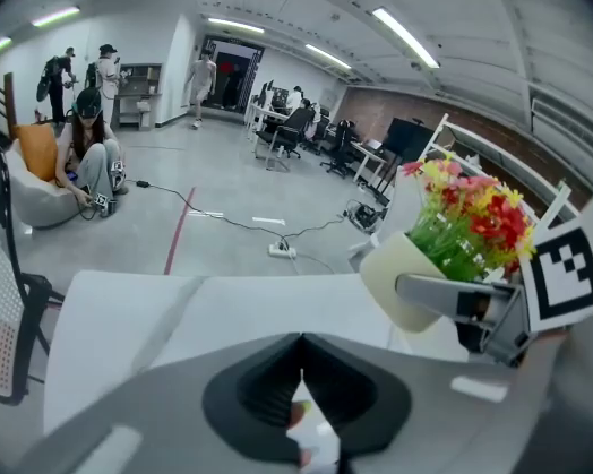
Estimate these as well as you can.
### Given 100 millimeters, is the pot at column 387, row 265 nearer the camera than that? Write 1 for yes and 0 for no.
0

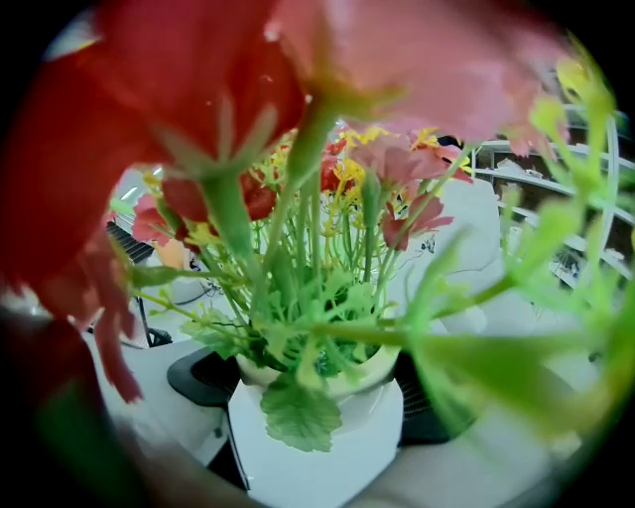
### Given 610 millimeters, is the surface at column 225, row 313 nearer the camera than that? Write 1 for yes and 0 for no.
0

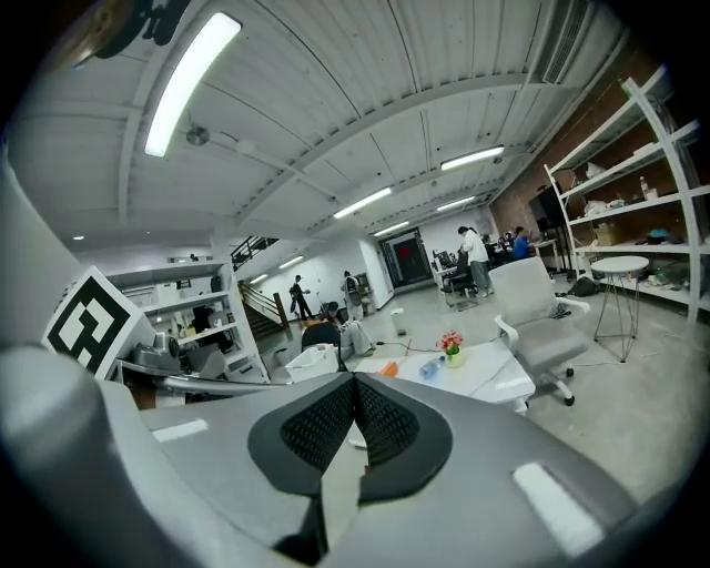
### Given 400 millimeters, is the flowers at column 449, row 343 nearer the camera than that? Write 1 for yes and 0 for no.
0

